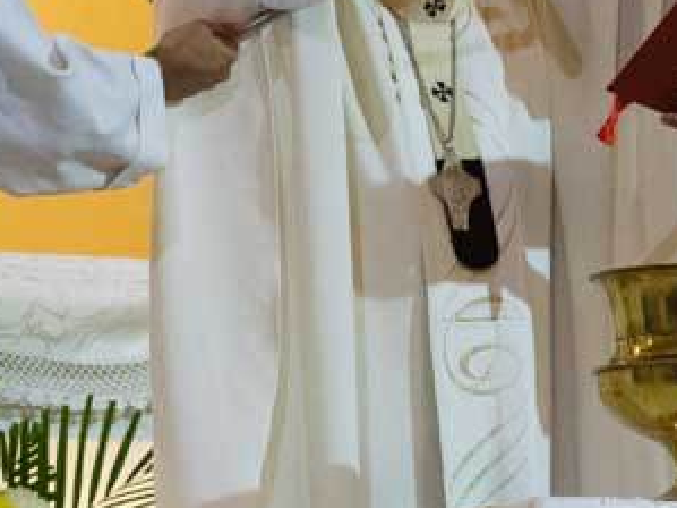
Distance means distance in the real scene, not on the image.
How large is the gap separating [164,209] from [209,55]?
296 mm

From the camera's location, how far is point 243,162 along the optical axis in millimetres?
4110

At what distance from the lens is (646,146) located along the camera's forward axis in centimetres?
427

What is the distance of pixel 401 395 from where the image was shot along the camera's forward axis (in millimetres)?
4156

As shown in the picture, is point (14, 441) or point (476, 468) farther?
point (14, 441)

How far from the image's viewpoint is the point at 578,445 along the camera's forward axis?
4.29 m

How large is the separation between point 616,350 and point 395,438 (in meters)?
0.61

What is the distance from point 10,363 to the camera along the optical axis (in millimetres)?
5408

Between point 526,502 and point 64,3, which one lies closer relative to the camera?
point 526,502

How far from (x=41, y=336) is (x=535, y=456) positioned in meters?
1.60

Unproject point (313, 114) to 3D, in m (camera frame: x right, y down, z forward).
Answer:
(-0.04, -0.22, 4.12)

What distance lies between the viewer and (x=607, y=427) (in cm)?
424

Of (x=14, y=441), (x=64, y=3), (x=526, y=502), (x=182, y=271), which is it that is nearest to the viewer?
(x=526, y=502)

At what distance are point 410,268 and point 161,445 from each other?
0.51 metres

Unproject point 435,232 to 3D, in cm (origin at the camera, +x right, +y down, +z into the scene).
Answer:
(16, -4, 421)

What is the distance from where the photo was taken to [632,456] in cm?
420

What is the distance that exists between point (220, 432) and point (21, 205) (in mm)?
7025

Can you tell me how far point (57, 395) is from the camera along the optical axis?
545cm

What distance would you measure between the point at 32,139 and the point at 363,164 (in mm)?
858

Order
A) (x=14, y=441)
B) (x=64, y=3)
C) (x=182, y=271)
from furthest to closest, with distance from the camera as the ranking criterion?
(x=64, y=3) → (x=14, y=441) → (x=182, y=271)

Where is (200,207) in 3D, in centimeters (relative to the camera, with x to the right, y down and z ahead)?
(-22, -7, 407)

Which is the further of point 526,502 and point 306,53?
point 306,53

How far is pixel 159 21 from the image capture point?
13.5 ft
